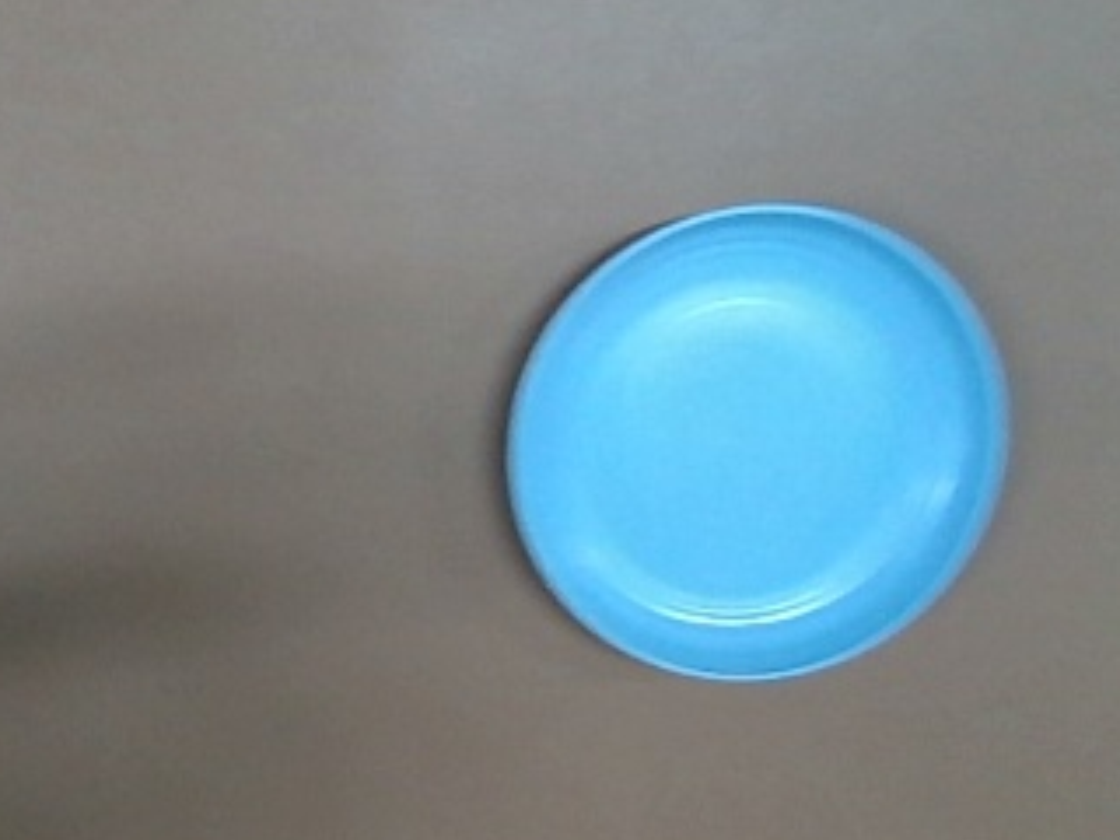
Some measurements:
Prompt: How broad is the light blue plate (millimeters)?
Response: around 201 millimeters

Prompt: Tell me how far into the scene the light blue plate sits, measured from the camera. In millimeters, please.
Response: around 562 millimeters

